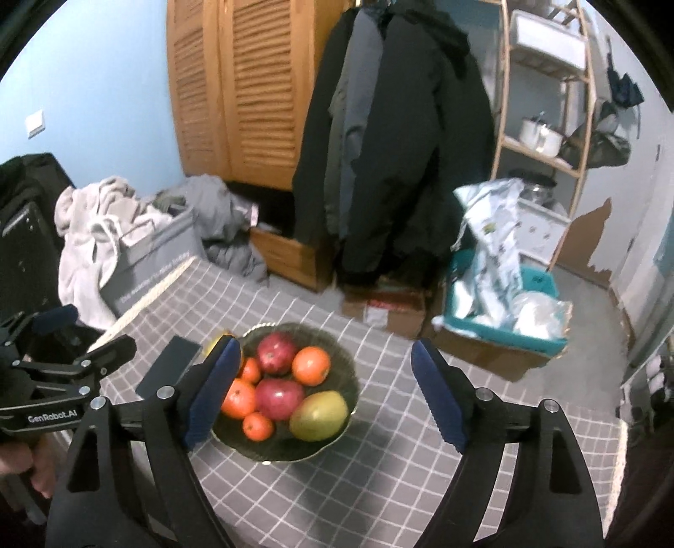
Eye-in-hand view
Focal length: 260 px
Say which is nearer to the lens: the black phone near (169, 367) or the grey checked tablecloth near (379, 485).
grey checked tablecloth
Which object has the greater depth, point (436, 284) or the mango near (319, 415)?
point (436, 284)
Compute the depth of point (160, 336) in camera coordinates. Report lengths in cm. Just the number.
45.7
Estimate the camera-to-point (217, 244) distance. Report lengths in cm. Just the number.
91.5
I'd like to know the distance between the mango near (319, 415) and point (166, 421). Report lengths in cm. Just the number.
26.9
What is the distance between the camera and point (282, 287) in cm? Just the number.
109.1
